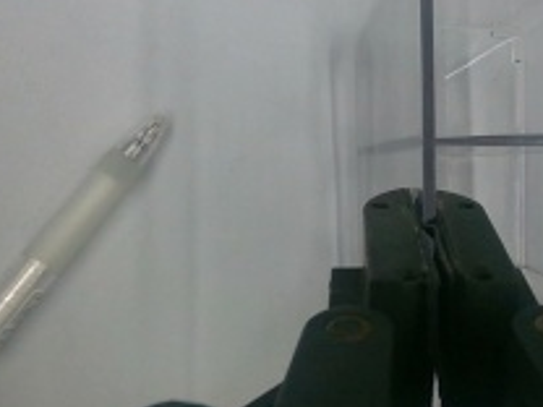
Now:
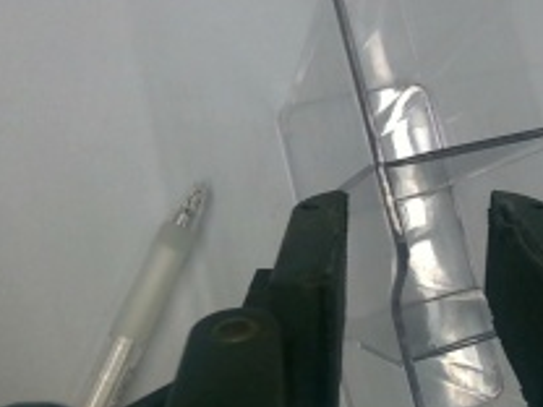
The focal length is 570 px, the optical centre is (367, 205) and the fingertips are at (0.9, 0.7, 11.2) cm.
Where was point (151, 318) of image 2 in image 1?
[73, 247]
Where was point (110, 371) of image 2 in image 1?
[14, 293]
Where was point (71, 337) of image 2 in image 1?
out of view
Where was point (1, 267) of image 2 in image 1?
out of view
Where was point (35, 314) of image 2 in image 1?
out of view
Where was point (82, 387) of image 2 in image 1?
out of view
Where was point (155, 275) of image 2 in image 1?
[88, 202]
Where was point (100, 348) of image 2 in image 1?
[8, 265]
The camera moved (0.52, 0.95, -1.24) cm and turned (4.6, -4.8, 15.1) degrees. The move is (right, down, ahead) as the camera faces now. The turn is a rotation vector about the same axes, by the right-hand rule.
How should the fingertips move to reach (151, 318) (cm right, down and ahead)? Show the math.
Same point in image 1: (73, 247)
Lens distortion: small
Without the rotation = (73, 247) rotated by (-4.6, 4.8, -15.1) degrees = (153, 358)
Parallax in y = 358 - 318 = 40 px
Pixels from centre = 358 - 205 = 153 px
Depth = (focal length * move down - pixels from centre * move ahead) / parallax = (570 * 0.95 - 153 * (-1.24)) / 40 = (541.5 - (-189.72)) / 40 = 731.22 / 40 = 18.3 cm
Right of the camera = (x - centre x) * depth / focal length = (151 - 367) * 18.3 / 570 = -6.9 cm
Down from the camera = (y - centre y) * depth / focal length = (318 - 205) * 18.3 / 570 = 3.6 cm
Offset = (right, down, depth) - fingertips = (-6.9, 3.6, 18.3) - (0.9, 0.7, 11.2) = (-7.8, 2.9, 7.1) cm
Between the fingers? no
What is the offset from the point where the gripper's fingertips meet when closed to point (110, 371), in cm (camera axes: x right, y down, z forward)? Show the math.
Same point in image 1: (14, 293)
Lens distortion: small
Without the rotation = (14, 293) rotated by (-4.6, 4.8, -15.1) degrees = (109, 416)
Parallax in y = 416 - 371 = 45 px
Pixels from centre = 416 - 205 = 211 px
Depth = (focal length * move down - pixels from centre * move ahead) / parallax = (570 * 0.95 - 211 * (-1.24)) / 45 = (541.5 - (-261.64)) / 45 = 803.14 / 45 = 17.8 cm
Right of the camera = (x - centre x) * depth / focal length = (110 - 367) * 17.8 / 570 = -8.0 cm
Down from the camera = (y - centre y) * depth / focal length = (371 - 205) * 17.8 / 570 = 5.2 cm
Offset = (right, down, depth) - fingertips = (-8.0, 5.2, 17.8) - (0.9, 0.7, 11.2) = (-8.9, 4.5, 6.6) cm
Between the fingers? no
